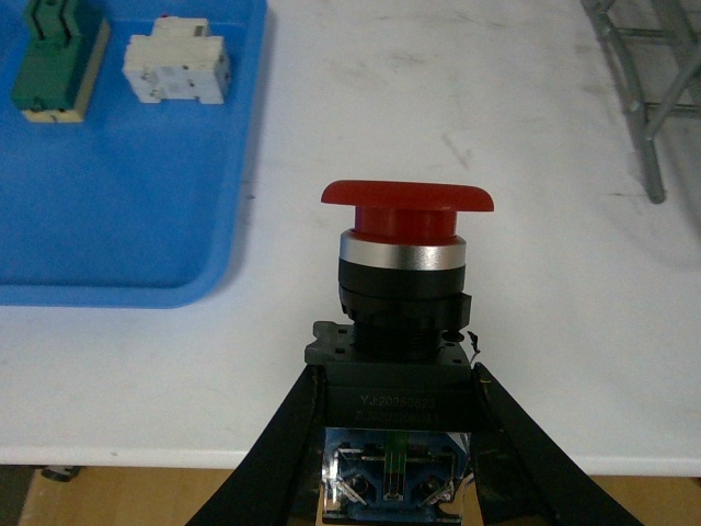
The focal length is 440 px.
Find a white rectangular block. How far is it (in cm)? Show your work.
Pixel: (175, 68)
Edges: (124, 59), (228, 61)
Size in pixels = √((228 - 124)² + (61 - 59)²) = 104 px
True size ≈ 8.3 cm
Distance from the camera = focal length × true size / size in pixels = 440 × 8.3 / 104 = 35.1 cm
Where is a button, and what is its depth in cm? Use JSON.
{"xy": [402, 274], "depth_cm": 8.9}
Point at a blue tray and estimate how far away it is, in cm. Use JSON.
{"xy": [131, 219], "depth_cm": 32.9}
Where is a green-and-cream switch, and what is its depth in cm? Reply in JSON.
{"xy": [55, 60], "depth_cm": 35.7}
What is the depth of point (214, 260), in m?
0.302
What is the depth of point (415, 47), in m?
0.422
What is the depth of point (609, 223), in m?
0.346
